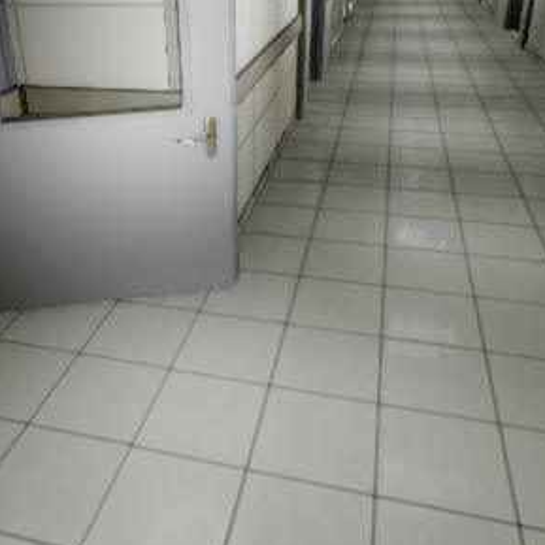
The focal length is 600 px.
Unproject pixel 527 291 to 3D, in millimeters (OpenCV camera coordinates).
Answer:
(1448, 81, 3718)

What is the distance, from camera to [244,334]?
328cm

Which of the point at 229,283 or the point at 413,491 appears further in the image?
the point at 229,283

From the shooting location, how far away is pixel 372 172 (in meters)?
5.26

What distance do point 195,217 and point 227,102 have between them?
0.67 meters

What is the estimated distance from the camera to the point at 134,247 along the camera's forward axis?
3334mm

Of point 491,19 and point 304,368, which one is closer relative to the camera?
point 304,368

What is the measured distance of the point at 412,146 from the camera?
5842 millimetres

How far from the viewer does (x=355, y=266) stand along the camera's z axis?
3.91m

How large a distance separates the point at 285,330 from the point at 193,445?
91cm

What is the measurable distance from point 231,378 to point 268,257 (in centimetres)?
118

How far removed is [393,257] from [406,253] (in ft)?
0.35

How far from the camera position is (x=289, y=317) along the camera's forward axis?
3425 millimetres

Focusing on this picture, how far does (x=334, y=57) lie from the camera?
936cm

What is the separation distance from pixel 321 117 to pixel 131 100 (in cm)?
363

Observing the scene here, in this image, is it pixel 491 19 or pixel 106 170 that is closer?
pixel 106 170

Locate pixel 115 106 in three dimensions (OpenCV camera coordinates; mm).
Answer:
(-922, -976, 3355)

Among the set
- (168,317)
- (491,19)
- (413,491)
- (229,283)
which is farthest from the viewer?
(491,19)

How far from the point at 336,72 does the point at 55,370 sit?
6734 millimetres

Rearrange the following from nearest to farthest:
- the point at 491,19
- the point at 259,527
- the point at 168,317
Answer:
the point at 259,527 → the point at 168,317 → the point at 491,19

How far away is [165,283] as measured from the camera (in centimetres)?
350

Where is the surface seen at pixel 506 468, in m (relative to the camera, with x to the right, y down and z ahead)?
(0.90, 0.75, 2.61)

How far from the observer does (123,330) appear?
3274 millimetres
